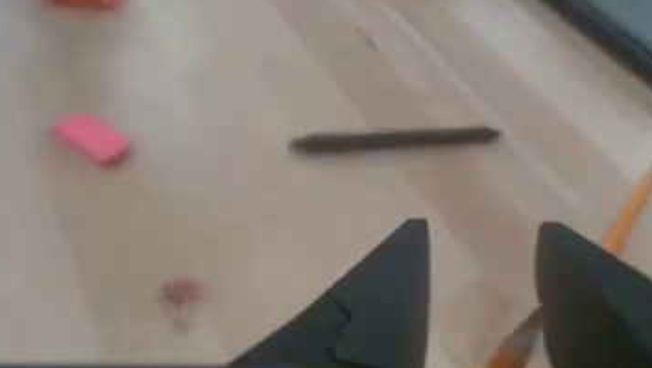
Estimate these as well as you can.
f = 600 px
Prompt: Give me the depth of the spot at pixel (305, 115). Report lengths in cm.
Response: ~41.0 centimeters

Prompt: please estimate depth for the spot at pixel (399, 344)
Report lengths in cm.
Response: ~7.1 centimeters

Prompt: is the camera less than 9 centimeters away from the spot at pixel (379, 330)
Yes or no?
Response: Yes

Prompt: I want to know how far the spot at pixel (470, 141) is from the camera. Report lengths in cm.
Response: ~40.1 centimeters

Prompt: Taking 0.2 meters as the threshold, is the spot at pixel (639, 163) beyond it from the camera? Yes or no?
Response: Yes

